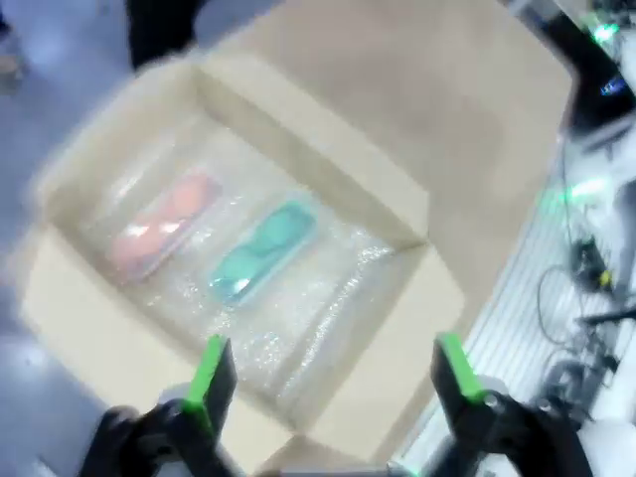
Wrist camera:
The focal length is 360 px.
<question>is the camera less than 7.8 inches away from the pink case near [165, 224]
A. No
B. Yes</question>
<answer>A.</answer>
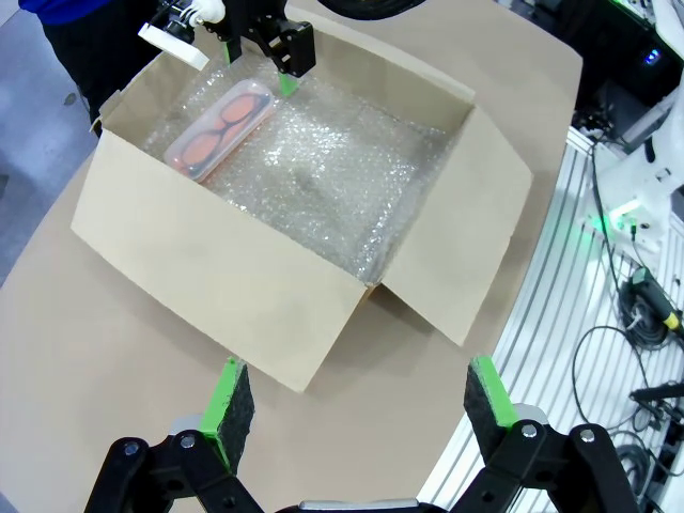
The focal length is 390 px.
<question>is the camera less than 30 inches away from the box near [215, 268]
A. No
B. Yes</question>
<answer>B.</answer>
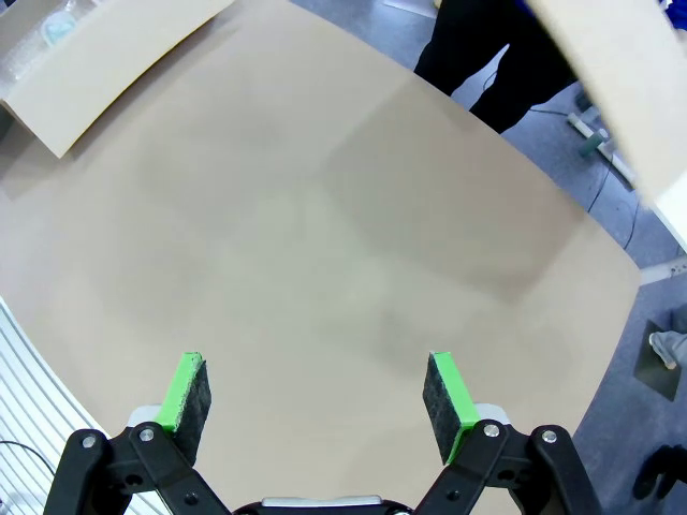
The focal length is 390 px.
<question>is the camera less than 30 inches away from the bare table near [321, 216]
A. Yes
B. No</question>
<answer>A.</answer>
